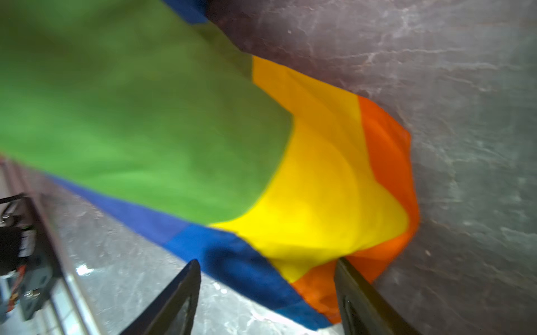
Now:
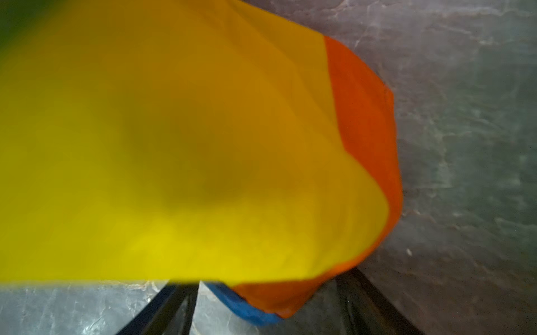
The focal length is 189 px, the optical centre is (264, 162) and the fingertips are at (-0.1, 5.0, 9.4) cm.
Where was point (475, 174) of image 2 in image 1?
[481, 192]
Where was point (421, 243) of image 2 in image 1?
[437, 245]
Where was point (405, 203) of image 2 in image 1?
[423, 213]
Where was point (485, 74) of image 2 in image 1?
[485, 114]
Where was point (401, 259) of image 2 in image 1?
[421, 258]
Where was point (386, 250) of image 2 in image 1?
[408, 251]
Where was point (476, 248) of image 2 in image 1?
[485, 251]
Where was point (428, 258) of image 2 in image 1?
[444, 258]
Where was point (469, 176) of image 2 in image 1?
[476, 193]
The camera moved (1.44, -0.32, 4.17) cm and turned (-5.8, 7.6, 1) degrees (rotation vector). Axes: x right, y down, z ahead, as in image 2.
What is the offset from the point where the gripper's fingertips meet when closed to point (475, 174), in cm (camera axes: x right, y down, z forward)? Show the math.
Match in image 1: (481, 192)
Lens distortion: small
Without the rotation = (481, 192) rotated by (5.8, -7.6, -1) degrees = (429, 167)
Shift in x = 429 - 475 = -46 px
Pixels from centre = 429 - 264 = 165 px
Depth = (focal length * move right - pixels from centre * move ahead) / shift = (189 * 1.44 - 165 * 4.17) / (-46) = (272.16 - 688.05) / (-46) = -415.89 / (-46) = 9.0 cm
Right of the camera = (x - centre x) * depth / focal length = (475 - 264) * 9.0 / 189 = 10.0 cm
Down from the camera = (y - centre y) * depth / focal length = (174 - 162) * 9.0 / 189 = 0.6 cm
Offset = (right, down, depth) - fingertips = (10.0, 0.6, 9.0) - (-0.1, 5.0, 9.4) = (10.1, -4.4, -0.4) cm
If I closed now, would that point be between the fingertips? no
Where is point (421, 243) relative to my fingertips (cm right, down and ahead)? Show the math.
Match in image 1: (437, 245)
Lens distortion: small
Without the rotation = (437, 245) rotated by (5.8, -7.6, -1) degrees = (392, 214)
Shift in x = 392 - 421 = -29 px
Pixels from centre = 392 - 264 = 128 px
Depth = (focal length * move right - pixels from centre * move ahead) / shift = (189 * 1.44 - 128 * 4.17) / (-29) = (272.16 - 533.76) / (-29) = -261.6 / (-29) = 9.0 cm
Right of the camera ≈ 7.5 cm
Down from the camera ≈ 3.6 cm
Offset = (right, down, depth) - fingertips = (7.5, 3.6, 9.0) - (-0.1, 5.0, 9.4) = (7.6, -1.4, -0.4) cm
If I closed now, would that point be between the fingertips? no
